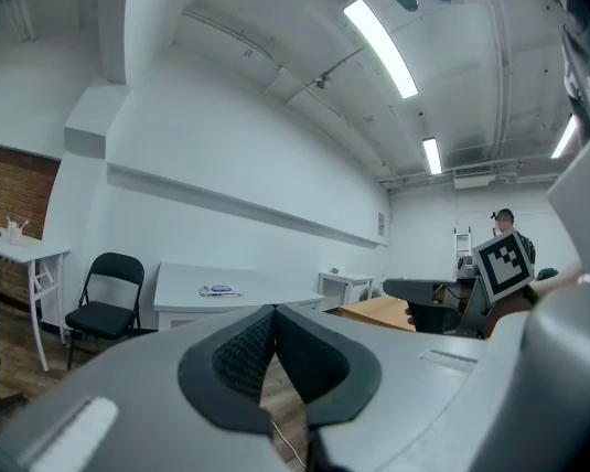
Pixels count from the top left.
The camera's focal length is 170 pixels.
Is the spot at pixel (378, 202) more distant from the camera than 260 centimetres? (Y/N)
Y

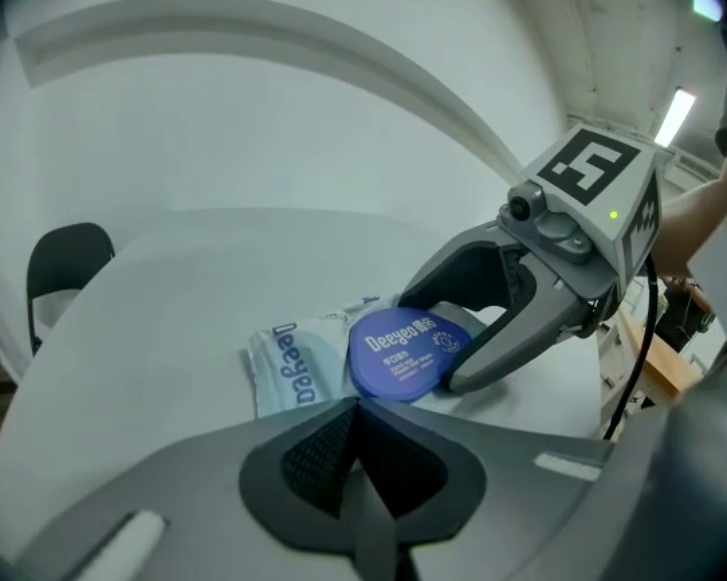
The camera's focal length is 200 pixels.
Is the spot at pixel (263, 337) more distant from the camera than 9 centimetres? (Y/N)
Y

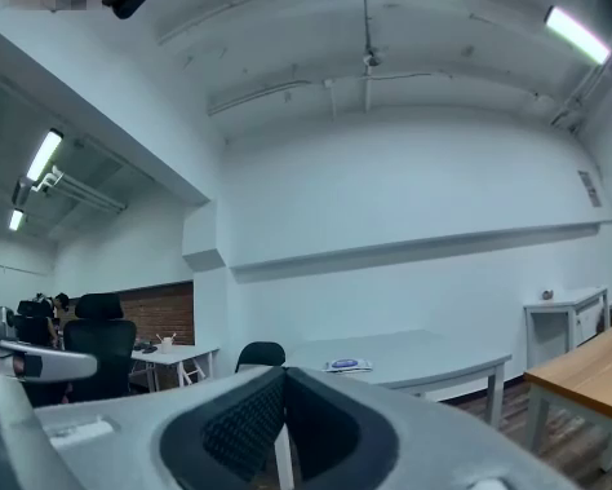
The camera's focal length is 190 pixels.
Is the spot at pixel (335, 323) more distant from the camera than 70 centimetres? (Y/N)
Y

